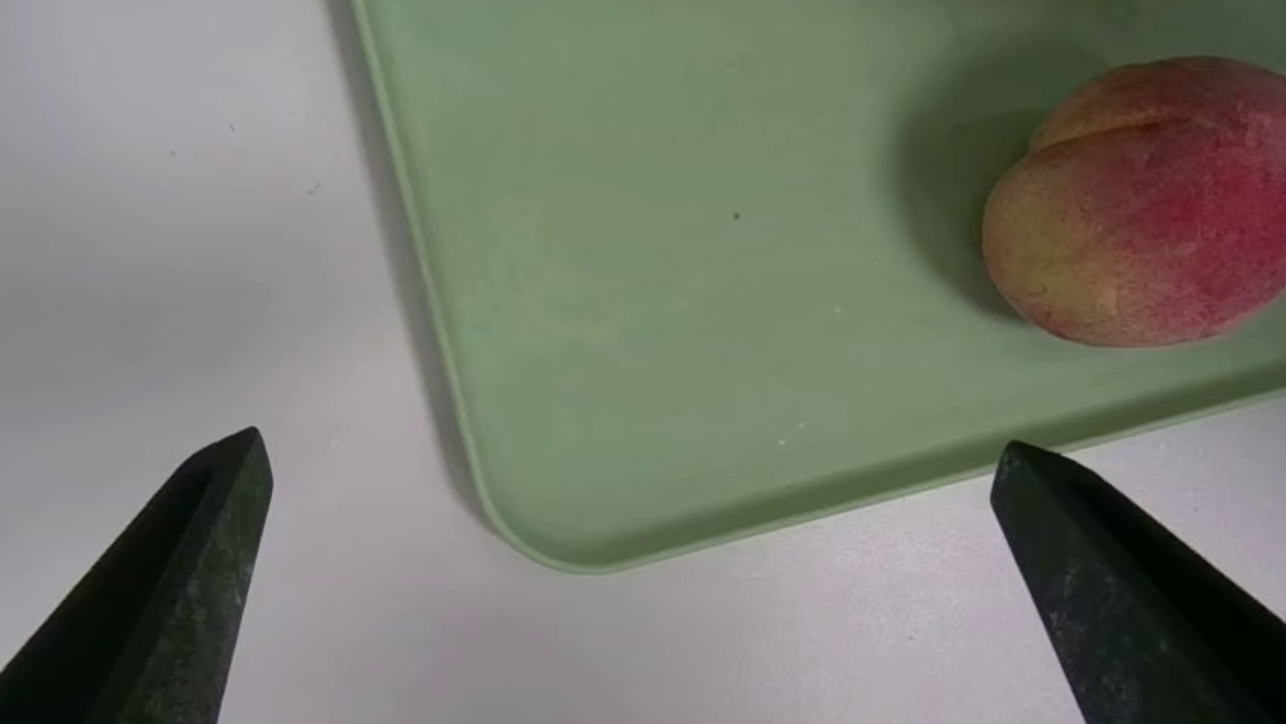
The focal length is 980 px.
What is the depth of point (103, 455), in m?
0.27
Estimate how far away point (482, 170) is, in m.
0.26
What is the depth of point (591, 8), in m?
0.26
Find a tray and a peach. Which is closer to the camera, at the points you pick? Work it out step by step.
Tray: pixel (707, 132), depth: about 26.6 cm
Peach: pixel (1164, 204), depth: about 21.6 cm
Comparison: 21.6 < 26.6
Answer: peach
